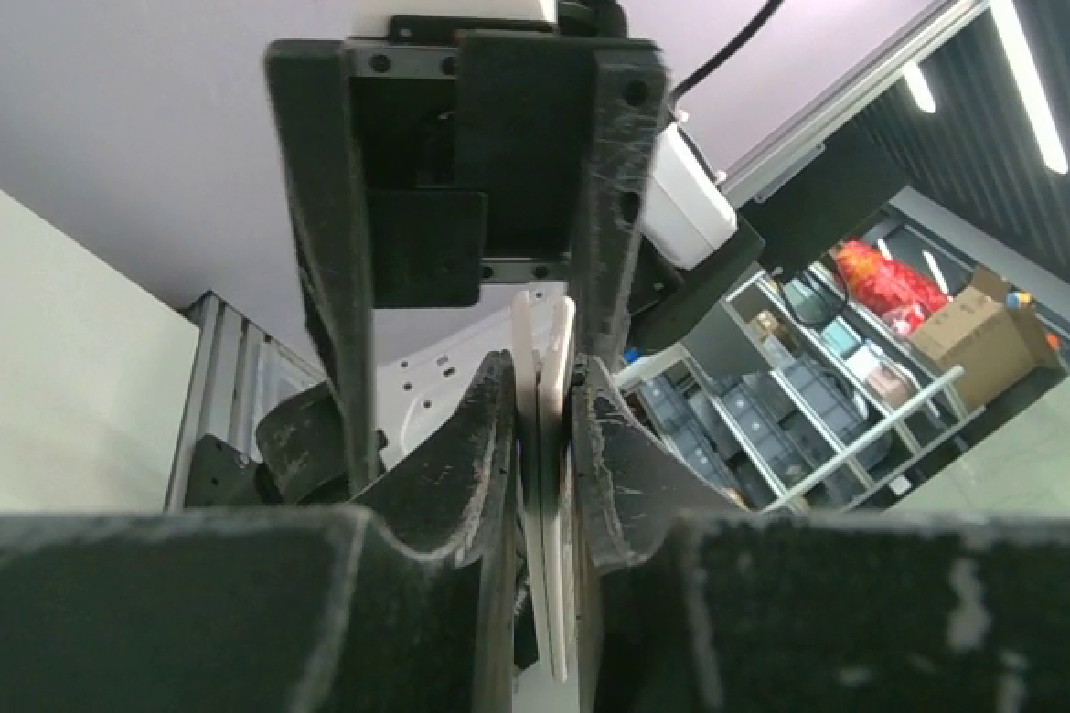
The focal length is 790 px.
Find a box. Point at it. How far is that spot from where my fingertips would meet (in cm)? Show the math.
Where the fingertips would meet: pixel (546, 371), depth ≈ 14.9 cm
Box: pixel (984, 337), depth ≈ 396.6 cm
Ahead = object depth - fingertip depth = 396.6 - 14.9 = 381.7 cm
Right of the fingertips ≈ 218.5 cm
Down from the fingertips ≈ 28.6 cm
Total distance = √(ahead² + right² + down²) = √(381.7² + 218.5² + 28.6²) = 440.7 cm
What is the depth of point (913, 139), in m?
4.540
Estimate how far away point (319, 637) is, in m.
0.031
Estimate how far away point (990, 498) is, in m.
4.038
